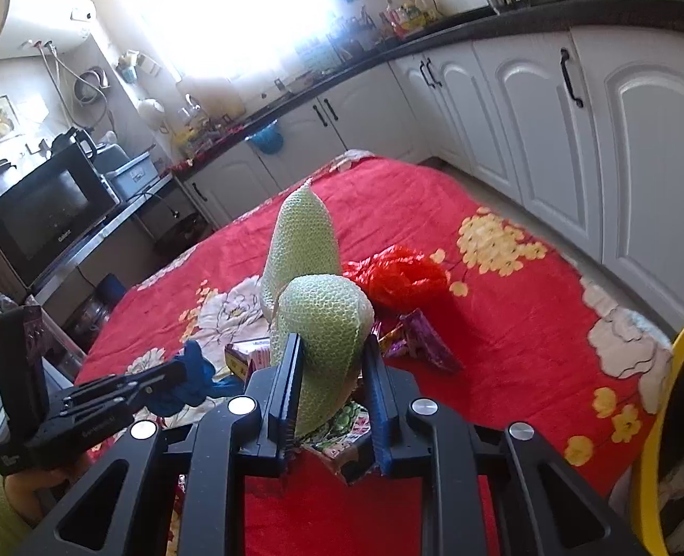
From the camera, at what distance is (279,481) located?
19.3 cm

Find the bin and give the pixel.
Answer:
(662, 393)

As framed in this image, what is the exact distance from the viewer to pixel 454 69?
2.857 ft

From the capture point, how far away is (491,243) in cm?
25.3

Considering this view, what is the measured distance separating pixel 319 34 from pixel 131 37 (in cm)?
134.3

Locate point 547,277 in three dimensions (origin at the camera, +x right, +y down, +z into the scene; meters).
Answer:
(0.151, 0.001, 0.203)

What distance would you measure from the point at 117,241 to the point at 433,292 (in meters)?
1.694

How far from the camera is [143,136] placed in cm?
155.7

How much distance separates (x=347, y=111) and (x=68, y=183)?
1302 millimetres

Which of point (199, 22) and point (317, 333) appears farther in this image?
point (199, 22)

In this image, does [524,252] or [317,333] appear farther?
[524,252]

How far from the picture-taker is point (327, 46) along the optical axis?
1702 mm

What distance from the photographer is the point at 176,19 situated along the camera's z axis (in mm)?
1453

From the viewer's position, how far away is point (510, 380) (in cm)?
17.3

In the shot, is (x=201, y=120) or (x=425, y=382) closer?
(x=425, y=382)

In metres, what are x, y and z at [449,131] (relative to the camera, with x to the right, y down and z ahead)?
(0.478, -0.640, 1.263)

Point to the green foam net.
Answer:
[318,319]

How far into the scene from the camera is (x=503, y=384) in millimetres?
174

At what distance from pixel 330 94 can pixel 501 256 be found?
150.4cm
